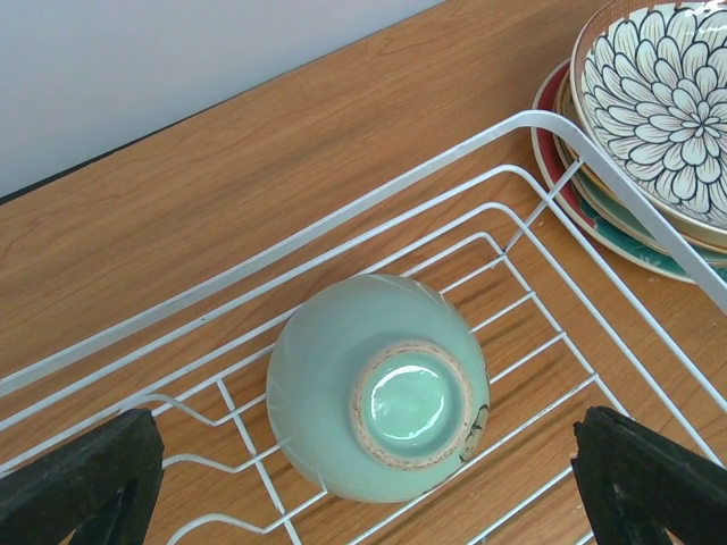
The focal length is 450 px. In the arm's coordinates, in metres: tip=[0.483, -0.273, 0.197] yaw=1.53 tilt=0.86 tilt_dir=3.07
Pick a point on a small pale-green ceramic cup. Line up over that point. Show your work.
Small pale-green ceramic cup: pixel (379, 385)
Spot straight below the gripper: (357, 456)
Error right in the image ≈ 0.009 m
Error up in the image ≈ 0.027 m
Image right, in the arm's axes = (cos(yaw), sin(yaw)) = (cos(1.53), sin(1.53)) = (0.041, 0.999)
Image up, in the arm's axes = (-sin(yaw), cos(yaw)) = (-0.999, 0.041)
Move = error right * image right + error up * image up = 0.009 * (0.041, 0.999) + 0.027 * (-0.999, 0.041) = (-0.027, 0.010) m
Target = tip + move = (0.483, -0.273) + (-0.027, 0.010) = (0.456, -0.263) m
Distance to move = sqrt((-0.027)^2 + 0.010^2) = 0.029 m
Lined up already (within 0.02 m)? 0.029 >= 0.02, so no
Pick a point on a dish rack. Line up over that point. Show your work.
Dish rack: pixel (708, 281)
Spot straight below the gripper: (357, 456)
Error right in the image ≈ 0.142 m
Error up in the image ≈ 0.066 m
Image right, in the arm's axes = (cos(yaw), sin(yaw)) = (cos(1.53), sin(1.53)) = (0.041, 0.999)
Image up, in the arm's axes = (-sin(yaw), cos(yaw)) = (-0.999, 0.041)
Move = error right * image right + error up * image up = 0.142 * (0.041, 0.999) + 0.066 * (-0.999, 0.041) = (-0.060, 0.145) m
Target = tip + move = (0.483, -0.273) + (-0.060, 0.145) = (0.423, -0.128) m
Distance to move = sqrt((-0.060)^2 + 0.145^2) = 0.157 m
Lined up already (within 0.02 m)? 0.157 >= 0.02, so no
